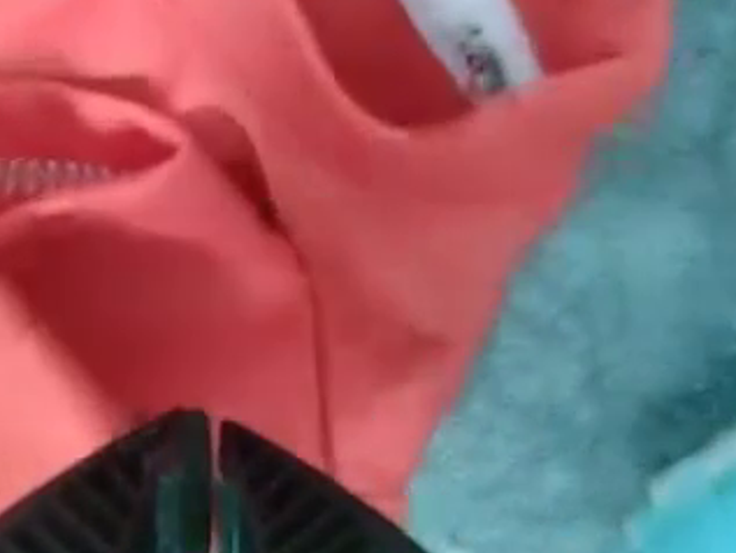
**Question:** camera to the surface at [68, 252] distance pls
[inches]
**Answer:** Depth: 5.0 in.

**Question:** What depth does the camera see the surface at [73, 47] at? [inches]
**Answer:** Maybe 4.6 in.

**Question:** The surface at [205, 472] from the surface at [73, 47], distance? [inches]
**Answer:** Roughly 2.0 in in a straight line.

